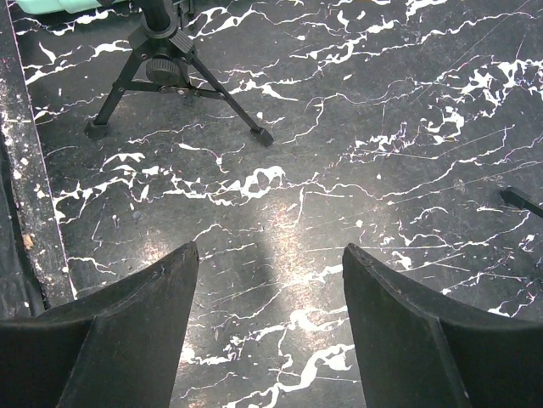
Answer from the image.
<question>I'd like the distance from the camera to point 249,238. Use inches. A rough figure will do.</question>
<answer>~12 in</answer>
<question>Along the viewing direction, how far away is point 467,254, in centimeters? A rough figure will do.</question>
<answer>~31 cm</answer>
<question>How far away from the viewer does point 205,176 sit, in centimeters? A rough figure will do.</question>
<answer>~30 cm</answer>
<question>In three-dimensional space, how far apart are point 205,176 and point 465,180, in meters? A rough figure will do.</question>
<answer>~0.25 m</answer>
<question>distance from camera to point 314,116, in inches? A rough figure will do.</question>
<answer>~12 in</answer>
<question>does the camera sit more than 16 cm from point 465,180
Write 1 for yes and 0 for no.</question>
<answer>1</answer>
